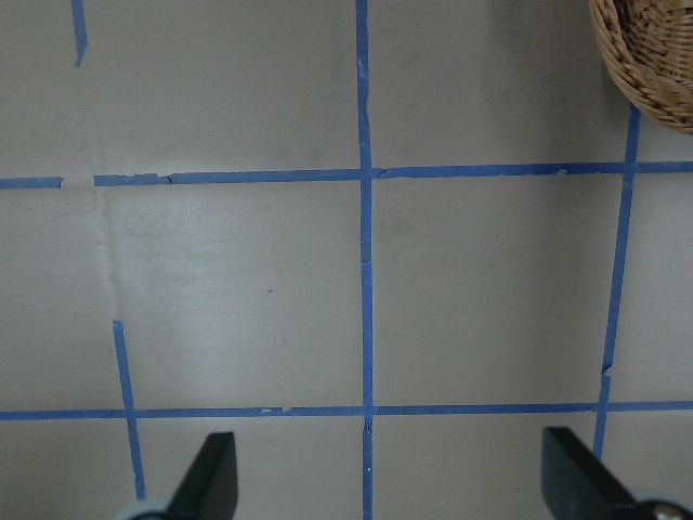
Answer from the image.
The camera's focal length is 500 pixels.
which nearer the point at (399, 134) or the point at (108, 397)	The point at (399, 134)
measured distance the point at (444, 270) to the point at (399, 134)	13 cm
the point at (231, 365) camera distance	50 cm
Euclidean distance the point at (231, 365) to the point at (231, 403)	4 cm
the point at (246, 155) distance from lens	45 cm
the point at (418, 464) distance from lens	53 cm
